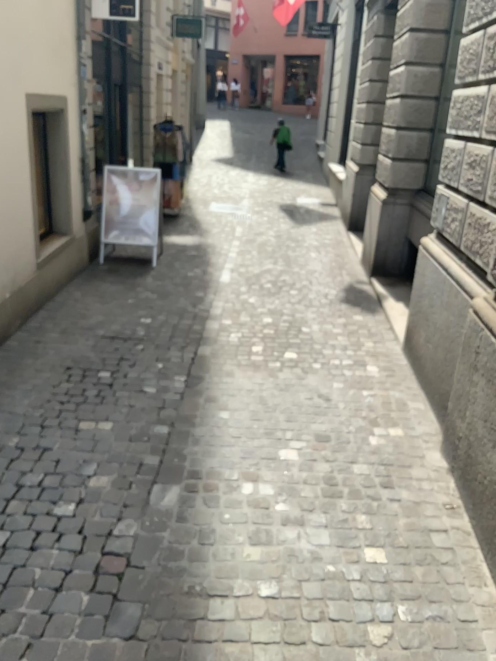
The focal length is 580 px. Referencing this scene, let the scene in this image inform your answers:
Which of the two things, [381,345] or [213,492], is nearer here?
[213,492]

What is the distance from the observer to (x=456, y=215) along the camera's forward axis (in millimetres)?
3431

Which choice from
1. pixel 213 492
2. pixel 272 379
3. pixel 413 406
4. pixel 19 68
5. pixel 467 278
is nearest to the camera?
pixel 213 492

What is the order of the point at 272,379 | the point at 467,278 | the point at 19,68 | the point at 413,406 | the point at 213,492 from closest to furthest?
the point at 213,492 < the point at 467,278 < the point at 413,406 < the point at 272,379 < the point at 19,68

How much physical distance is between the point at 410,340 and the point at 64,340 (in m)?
2.66

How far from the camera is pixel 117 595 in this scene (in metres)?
2.11

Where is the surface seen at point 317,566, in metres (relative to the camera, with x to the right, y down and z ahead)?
(0.27, 0.93, 2.29)

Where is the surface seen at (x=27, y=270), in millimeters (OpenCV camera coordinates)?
(-1776, -480, 4633)

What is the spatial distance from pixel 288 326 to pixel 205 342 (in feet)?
2.49

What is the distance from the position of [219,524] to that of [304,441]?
33.7 inches

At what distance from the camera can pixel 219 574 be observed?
2224 millimetres

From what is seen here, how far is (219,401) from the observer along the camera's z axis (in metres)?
3.61

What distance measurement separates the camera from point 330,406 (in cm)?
360

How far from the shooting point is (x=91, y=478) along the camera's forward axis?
2753mm

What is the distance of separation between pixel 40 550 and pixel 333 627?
1.16 m

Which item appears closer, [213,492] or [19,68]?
[213,492]

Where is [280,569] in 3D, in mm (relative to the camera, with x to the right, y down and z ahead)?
(126, 933, 2264)

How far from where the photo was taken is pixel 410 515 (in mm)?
2608

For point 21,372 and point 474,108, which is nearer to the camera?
point 474,108

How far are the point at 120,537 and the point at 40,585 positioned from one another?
1.19 feet

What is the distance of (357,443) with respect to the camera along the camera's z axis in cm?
320

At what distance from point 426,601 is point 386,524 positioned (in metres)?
0.43

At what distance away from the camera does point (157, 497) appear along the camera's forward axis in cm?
266
